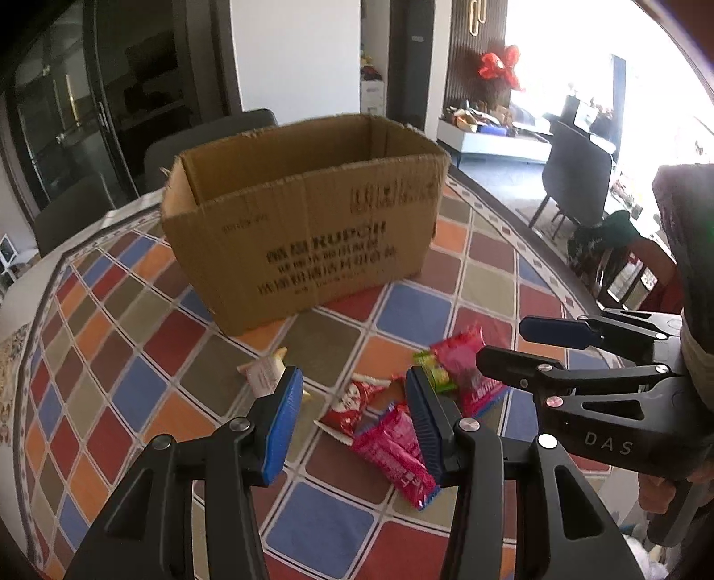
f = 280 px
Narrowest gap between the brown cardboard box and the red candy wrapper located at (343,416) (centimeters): 7.9 centimeters
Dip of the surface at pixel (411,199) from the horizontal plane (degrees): 88 deg
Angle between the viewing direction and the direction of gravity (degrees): 40 deg
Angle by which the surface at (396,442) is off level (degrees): 8 deg
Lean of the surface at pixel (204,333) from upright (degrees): 90 deg
